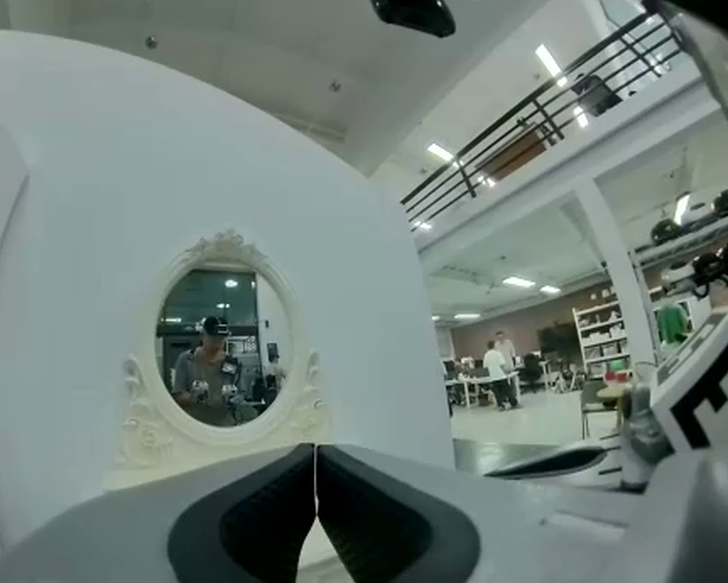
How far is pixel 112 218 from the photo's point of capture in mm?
591

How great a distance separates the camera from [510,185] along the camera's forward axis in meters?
2.64

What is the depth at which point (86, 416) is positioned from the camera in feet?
1.26

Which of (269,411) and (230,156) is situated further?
(230,156)

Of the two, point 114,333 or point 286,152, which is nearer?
point 114,333

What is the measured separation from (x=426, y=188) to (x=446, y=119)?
1.36 m

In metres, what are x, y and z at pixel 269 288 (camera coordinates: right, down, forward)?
(-0.344, -0.017, 0.889)

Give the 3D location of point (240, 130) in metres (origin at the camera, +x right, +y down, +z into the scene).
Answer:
(-0.564, -0.810, 1.064)

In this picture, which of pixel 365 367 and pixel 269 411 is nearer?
pixel 269 411

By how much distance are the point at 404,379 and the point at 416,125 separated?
466.4 centimetres

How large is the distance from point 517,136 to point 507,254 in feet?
6.75

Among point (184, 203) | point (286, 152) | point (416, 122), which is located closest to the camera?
point (184, 203)

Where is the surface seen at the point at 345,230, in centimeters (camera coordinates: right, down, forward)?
(-8.4, -29.1, 121.0)

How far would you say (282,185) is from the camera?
1.08 m

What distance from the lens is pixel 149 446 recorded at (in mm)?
454

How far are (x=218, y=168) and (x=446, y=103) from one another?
4.51 m

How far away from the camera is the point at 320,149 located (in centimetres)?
137.0

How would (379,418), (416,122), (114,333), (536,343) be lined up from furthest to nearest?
(536,343)
(416,122)
(379,418)
(114,333)

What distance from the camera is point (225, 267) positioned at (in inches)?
31.92

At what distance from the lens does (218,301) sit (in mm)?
761

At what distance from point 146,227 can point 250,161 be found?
563mm

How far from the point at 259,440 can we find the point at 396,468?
75.7cm

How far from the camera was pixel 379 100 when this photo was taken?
4178mm
